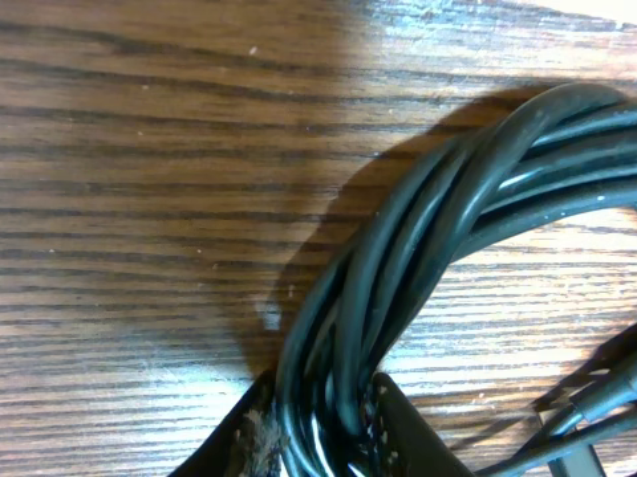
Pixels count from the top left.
pixel x=266, y=44 distance to camera:
6 cm
distance between pixel x=174, y=204 and pixel x=9, y=93:
3 cm
closer to viewer pixel x=9, y=93 vs pixel x=0, y=424:
pixel x=9, y=93
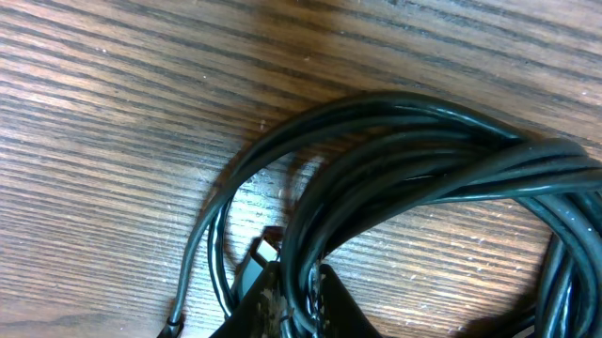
pixel x=174, y=280 distance to camera:
12 cm
distance between pixel x=95, y=42 and pixel x=340, y=185:
7 cm
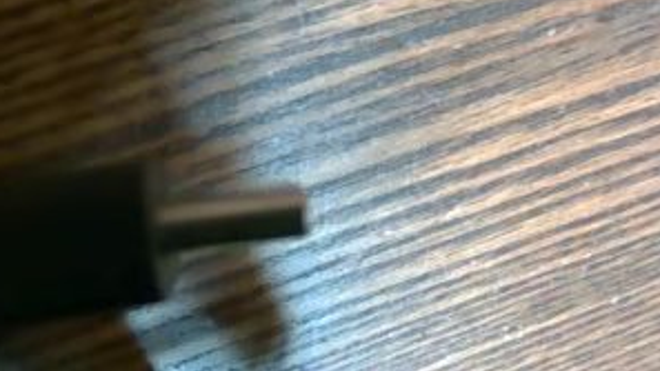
pixel x=603, y=27 distance to camera:
9 cm
distance between pixel x=505, y=105 and pixel x=576, y=327:
5 cm
